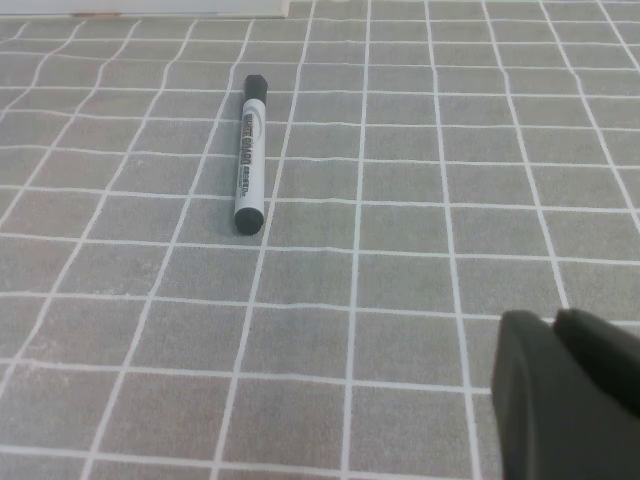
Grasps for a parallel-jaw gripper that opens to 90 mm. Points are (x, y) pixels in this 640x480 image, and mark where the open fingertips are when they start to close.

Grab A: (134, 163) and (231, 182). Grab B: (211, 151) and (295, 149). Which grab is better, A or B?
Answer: B

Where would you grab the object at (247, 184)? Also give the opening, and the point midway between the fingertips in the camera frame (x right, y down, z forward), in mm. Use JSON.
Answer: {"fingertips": [[223, 152], [283, 149]], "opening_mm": 37, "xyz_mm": [-36, -59, 369]}

